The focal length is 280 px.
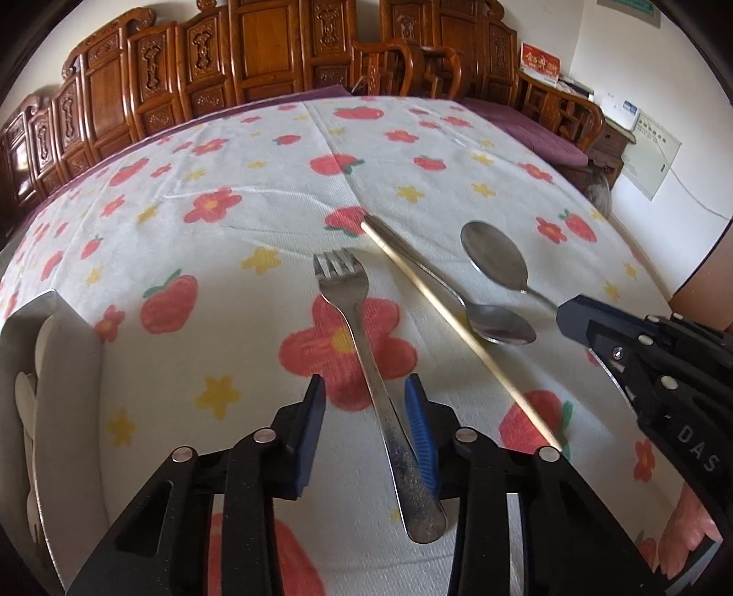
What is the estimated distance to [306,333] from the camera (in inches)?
5.85

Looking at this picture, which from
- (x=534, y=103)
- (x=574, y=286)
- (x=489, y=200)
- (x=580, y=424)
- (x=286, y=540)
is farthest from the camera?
(x=534, y=103)

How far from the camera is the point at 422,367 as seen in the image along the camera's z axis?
0.141 m

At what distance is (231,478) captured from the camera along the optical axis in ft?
0.185

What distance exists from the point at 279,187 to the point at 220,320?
138 millimetres

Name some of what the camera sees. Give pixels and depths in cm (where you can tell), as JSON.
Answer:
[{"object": "white box", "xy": [46, 366]}, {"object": "steel fork", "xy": [352, 321], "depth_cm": 14.8}, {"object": "chopstick", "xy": [446, 311], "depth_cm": 15.6}]

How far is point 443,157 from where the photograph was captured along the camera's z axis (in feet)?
0.903

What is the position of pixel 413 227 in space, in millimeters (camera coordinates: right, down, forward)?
(35, -63, 201)

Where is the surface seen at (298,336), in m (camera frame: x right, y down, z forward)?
(-0.036, 0.013, 0.148)

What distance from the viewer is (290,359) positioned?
0.140 meters

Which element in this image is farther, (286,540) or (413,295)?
(413,295)

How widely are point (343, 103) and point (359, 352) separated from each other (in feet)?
1.489

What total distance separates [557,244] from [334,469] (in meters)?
0.248

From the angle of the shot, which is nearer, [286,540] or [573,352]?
[286,540]

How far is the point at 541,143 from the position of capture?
2.064ft

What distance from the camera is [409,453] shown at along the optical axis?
11.4 cm

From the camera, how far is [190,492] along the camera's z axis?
0.171 ft

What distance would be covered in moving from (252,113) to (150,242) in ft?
1.123
